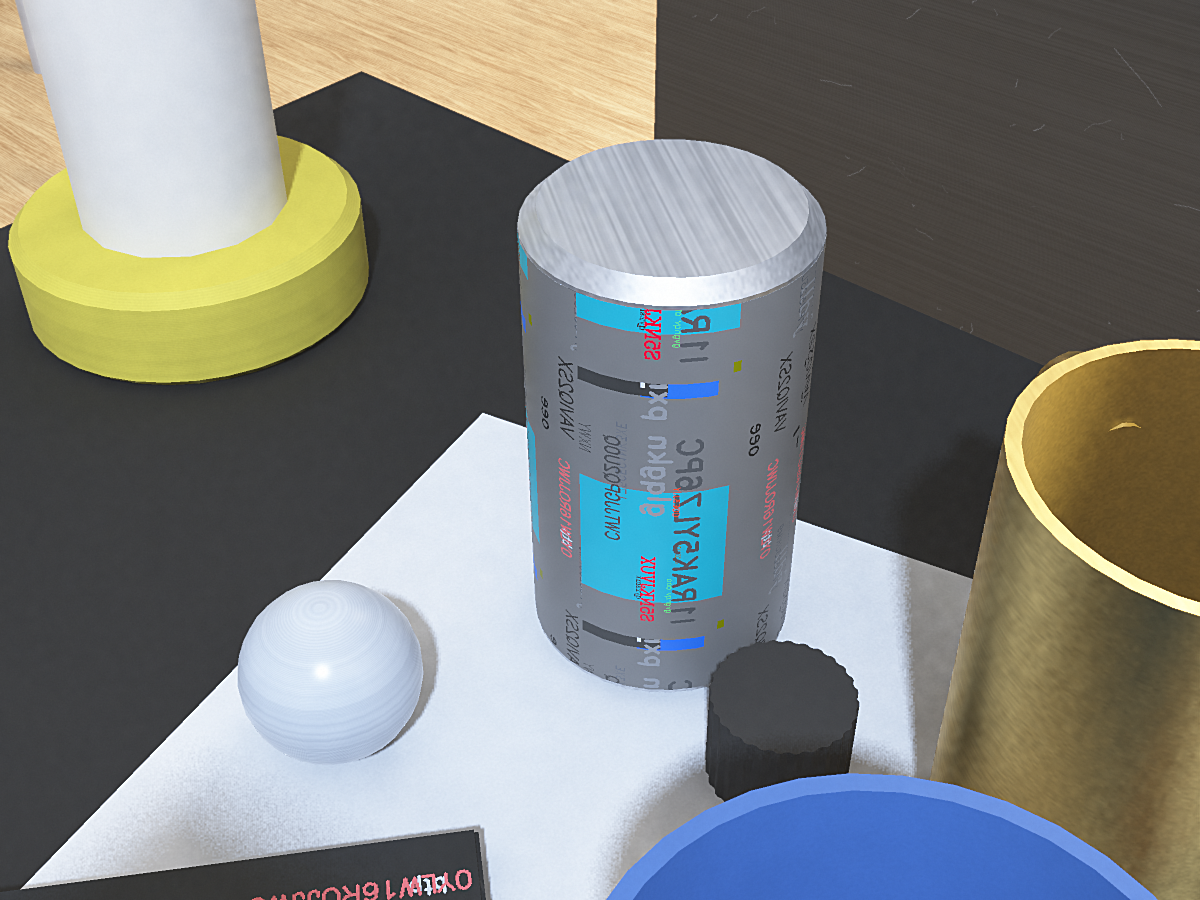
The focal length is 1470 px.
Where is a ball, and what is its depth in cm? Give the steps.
Pixel: (330, 672)
Endpoints: (237, 672), (422, 672)
Size in the image = 422 - 237 = 185 px
True size: about 4.2 cm
Depth = focal length * true size / size in the image = 1470 * 4.2 / 185 = 33.4 cm
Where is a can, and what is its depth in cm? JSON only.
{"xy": [666, 403], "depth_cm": 30.5}
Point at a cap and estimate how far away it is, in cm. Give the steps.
Pixel: (778, 718)
Endpoints: (707, 729), (857, 695)
Size in the image = sqrt((857 - 707)^2 + (729 - 695)^2) = 154 px
True size: about 3.5 cm
Depth = focal length * true size / size in the image = 1470 * 3.5 / 154 = 33.4 cm
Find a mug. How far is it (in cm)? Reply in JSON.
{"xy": [1081, 630], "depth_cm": 24.6}
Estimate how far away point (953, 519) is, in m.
0.418
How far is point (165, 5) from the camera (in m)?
0.415
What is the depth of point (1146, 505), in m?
0.309
